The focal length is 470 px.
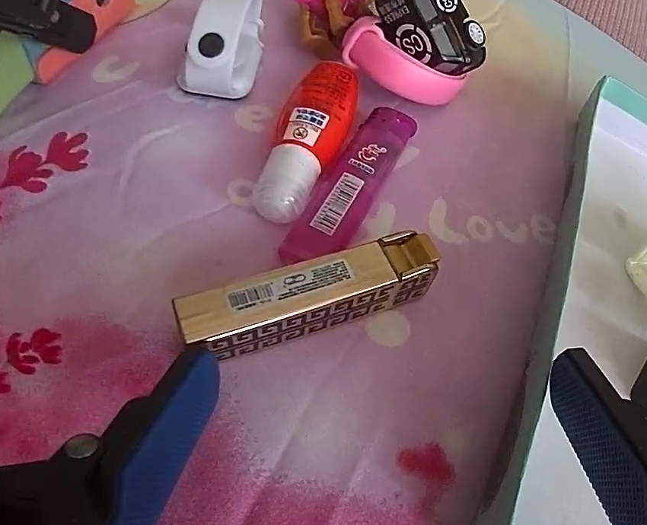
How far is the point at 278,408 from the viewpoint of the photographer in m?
0.130

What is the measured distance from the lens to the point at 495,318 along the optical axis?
0.503ft

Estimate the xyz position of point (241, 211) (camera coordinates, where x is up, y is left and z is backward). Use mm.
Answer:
(18, 29, -162)

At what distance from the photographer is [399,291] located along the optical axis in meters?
0.142

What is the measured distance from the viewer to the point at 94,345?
0.129 metres

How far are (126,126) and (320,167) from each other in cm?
8.1

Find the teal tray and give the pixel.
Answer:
(556,293)

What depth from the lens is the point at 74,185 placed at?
15.3 centimetres

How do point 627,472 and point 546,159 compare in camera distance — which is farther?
point 546,159

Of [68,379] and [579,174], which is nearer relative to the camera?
[68,379]

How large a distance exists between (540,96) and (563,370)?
176mm

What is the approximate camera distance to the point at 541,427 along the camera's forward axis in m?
0.132

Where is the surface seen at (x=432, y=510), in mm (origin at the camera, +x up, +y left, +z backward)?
(-72, -29, -120)

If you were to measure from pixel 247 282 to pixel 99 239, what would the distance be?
58mm

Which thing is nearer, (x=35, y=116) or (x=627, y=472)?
(x=627, y=472)

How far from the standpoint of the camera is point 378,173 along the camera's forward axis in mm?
168

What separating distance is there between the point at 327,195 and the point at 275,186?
18 mm

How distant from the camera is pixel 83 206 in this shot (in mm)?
150
